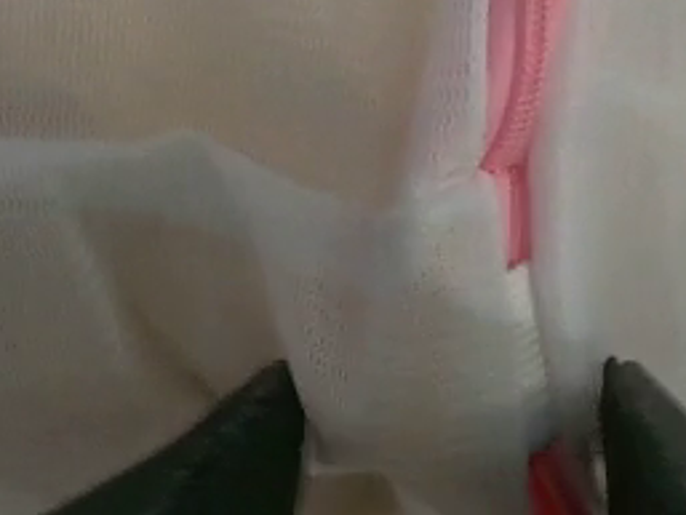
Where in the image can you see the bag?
[188,142]

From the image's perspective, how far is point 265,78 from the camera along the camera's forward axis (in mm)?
159

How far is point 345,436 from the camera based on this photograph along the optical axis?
143 millimetres

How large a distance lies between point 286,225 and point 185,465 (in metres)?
0.042

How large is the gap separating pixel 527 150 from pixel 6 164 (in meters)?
0.077

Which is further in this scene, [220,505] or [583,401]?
[583,401]

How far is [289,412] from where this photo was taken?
0.134 meters

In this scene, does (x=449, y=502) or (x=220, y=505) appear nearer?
(x=220, y=505)

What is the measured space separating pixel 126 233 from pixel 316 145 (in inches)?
1.19

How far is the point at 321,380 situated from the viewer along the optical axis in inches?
5.56

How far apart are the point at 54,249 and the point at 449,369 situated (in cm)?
6.4

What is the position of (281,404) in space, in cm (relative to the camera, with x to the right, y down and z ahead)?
(-0.7, 1.8, 13.1)

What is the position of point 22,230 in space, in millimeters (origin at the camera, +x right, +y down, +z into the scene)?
(-46, -4, 162)

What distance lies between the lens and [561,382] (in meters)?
0.138

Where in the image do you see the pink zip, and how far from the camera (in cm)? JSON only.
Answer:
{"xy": [537, 54], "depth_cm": 13.1}

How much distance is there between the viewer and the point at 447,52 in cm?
13.1

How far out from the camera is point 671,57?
0.541 feet

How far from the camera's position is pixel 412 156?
0.131 meters
